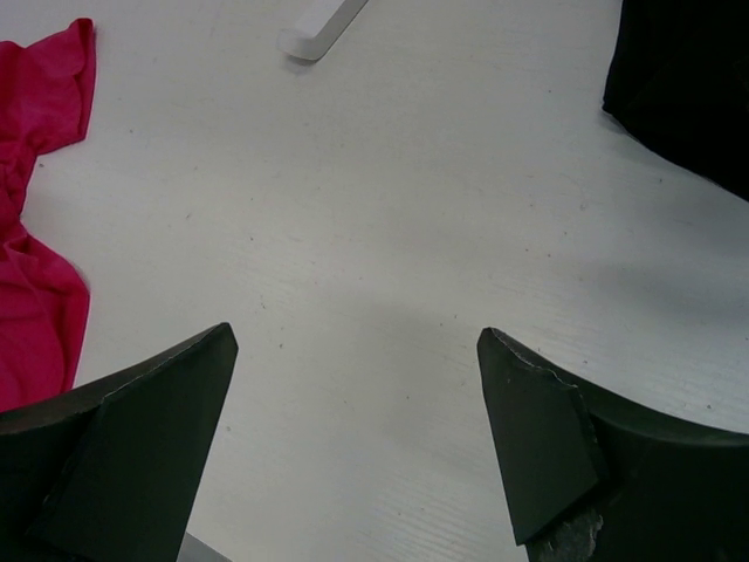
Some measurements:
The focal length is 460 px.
Where's the black garment located at (677, 84) relative to the claw, left or right?
Answer: right
From the tips of the fingers, how far forward along the approach axis is the black garment located at (677, 84) in millimeters? Number only.
Answer: 154
